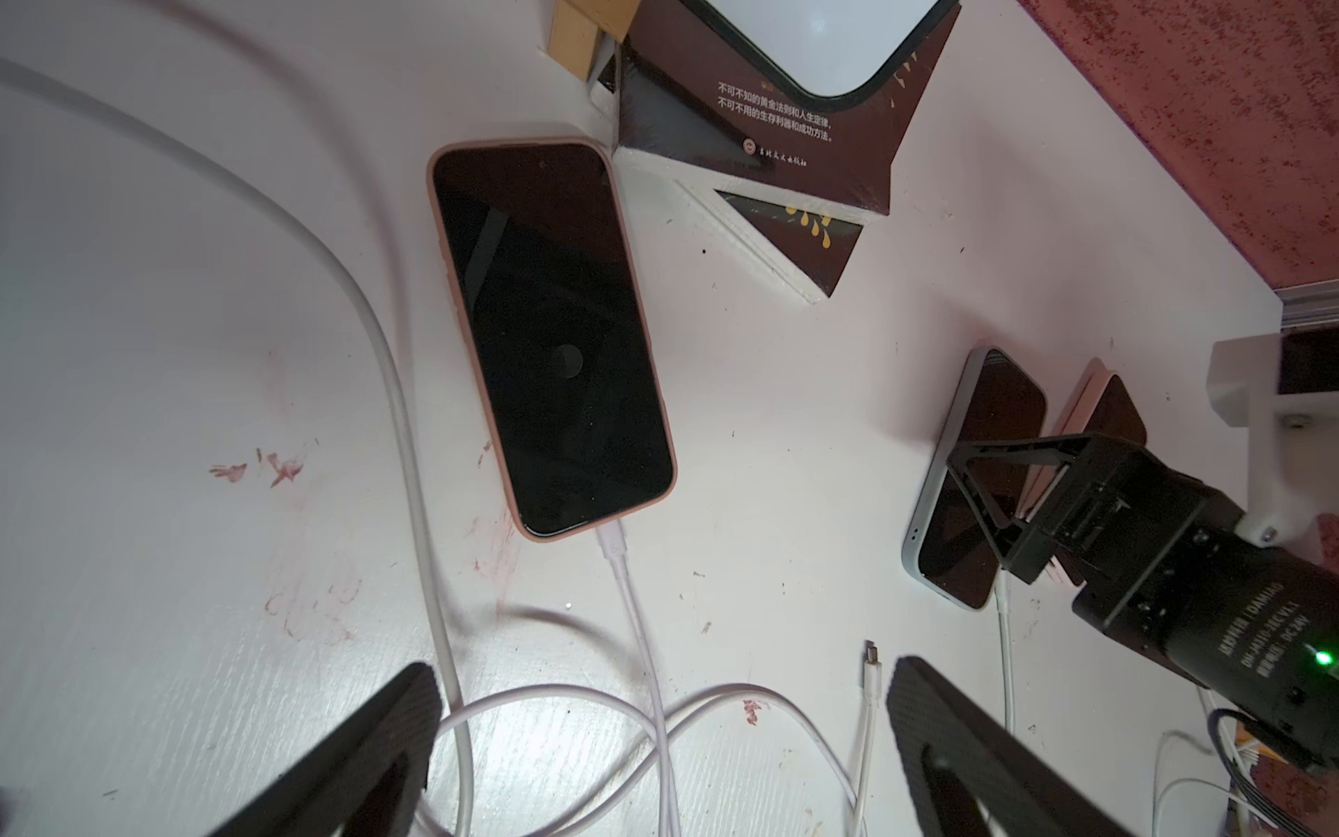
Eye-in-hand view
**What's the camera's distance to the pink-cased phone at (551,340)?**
Depth: 7.6 in.

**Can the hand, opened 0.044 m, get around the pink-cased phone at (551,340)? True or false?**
False

